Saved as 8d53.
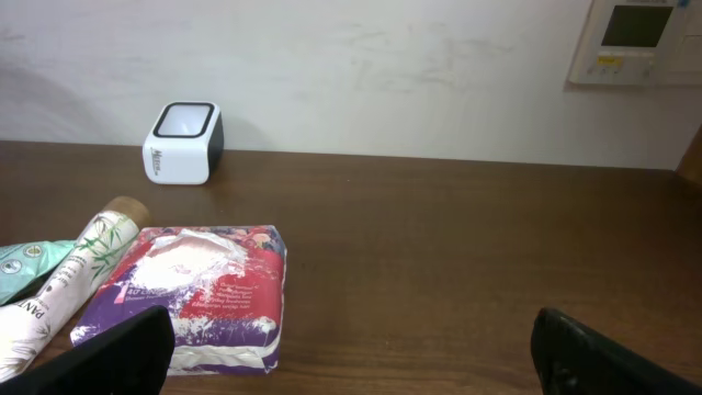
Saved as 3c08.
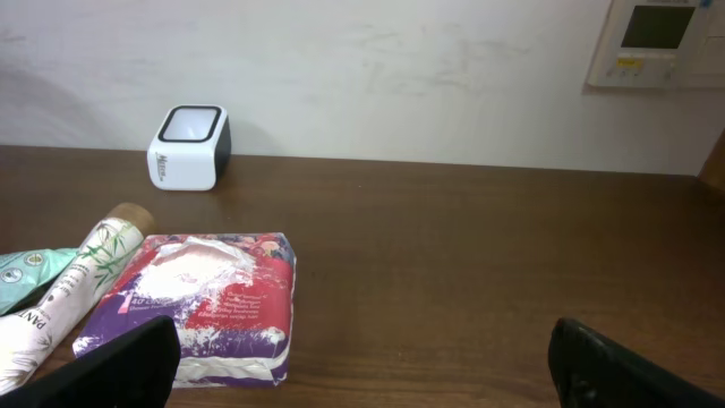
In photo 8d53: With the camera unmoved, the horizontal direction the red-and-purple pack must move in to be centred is right.
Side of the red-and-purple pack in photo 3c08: left.
